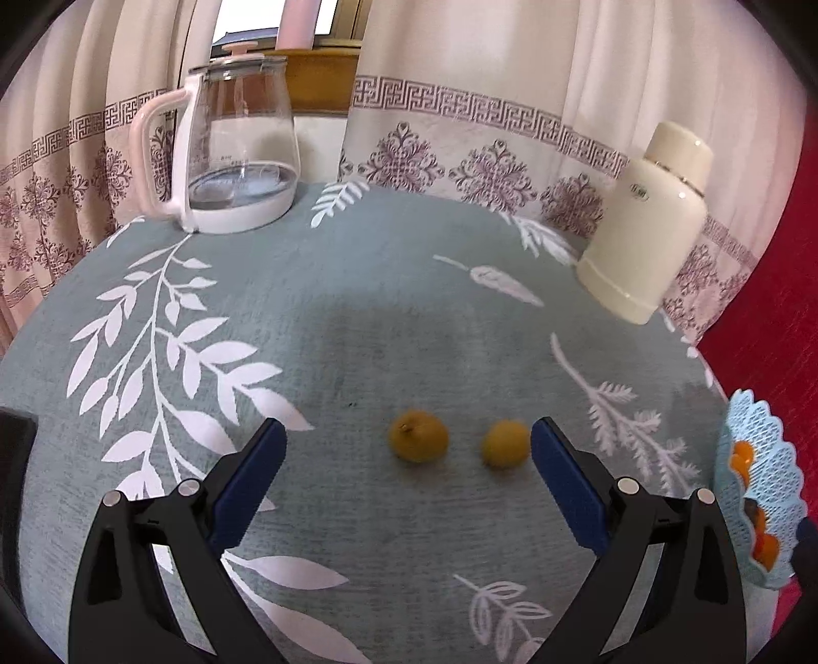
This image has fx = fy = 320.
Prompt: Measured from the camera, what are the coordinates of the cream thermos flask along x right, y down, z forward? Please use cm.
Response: (26.6, -12.5, 24.1)

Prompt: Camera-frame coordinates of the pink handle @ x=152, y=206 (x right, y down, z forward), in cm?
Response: (-24.3, -12.3, 20.8)

